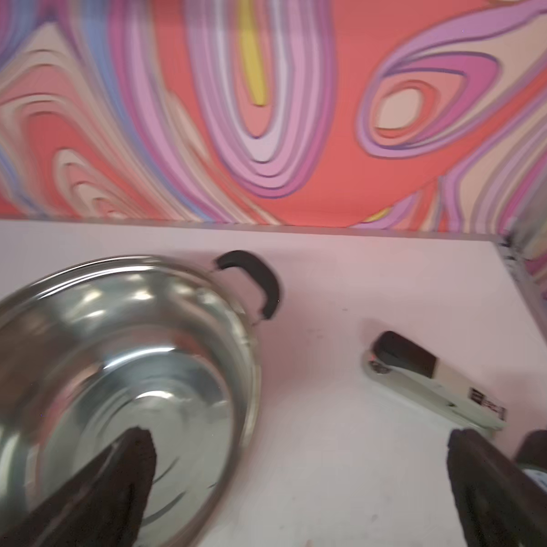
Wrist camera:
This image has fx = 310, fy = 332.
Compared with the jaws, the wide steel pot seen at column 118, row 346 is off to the left.
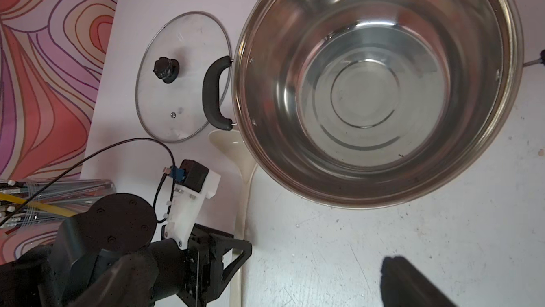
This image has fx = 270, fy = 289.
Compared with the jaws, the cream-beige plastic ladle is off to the left.
